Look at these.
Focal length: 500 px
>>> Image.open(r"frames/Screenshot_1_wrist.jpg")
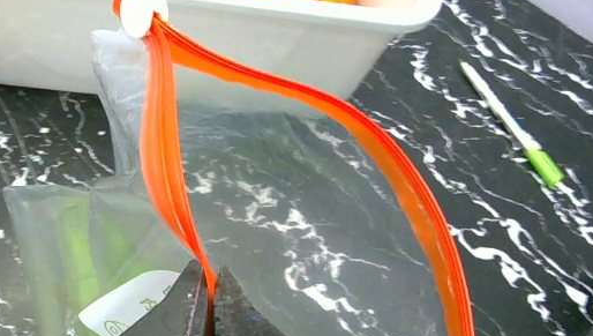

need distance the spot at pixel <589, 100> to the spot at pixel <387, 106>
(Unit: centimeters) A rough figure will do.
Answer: Roughly 26cm in a straight line.
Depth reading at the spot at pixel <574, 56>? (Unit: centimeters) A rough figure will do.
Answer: It's 68cm away.
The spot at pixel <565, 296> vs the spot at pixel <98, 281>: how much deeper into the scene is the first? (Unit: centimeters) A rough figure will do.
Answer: 12cm more distance.
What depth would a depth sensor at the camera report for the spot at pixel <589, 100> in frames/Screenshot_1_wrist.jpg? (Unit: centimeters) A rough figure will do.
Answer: It's roughly 63cm from the lens.
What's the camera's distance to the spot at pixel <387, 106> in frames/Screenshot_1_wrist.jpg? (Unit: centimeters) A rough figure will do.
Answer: Roughly 54cm.
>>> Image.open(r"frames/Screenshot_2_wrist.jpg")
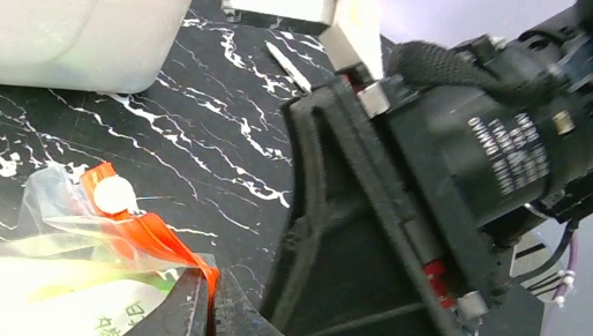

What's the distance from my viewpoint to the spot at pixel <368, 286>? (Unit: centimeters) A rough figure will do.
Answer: The spot at pixel <368, 286> sits about 17cm away.
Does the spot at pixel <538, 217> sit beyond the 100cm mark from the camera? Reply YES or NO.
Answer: NO
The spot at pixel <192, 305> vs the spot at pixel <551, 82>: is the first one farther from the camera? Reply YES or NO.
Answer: NO
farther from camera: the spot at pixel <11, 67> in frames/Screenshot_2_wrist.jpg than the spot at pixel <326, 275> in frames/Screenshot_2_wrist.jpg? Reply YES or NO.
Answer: YES
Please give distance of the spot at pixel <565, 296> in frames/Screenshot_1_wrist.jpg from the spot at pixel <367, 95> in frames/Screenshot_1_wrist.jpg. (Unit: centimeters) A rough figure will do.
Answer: That's roughly 26cm.
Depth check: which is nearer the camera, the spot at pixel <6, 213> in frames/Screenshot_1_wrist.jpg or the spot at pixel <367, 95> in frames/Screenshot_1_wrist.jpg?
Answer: The spot at pixel <6, 213> in frames/Screenshot_1_wrist.jpg is nearer the lens.
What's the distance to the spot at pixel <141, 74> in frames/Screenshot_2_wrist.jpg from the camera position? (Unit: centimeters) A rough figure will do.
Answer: Roughly 43cm from the viewpoint.
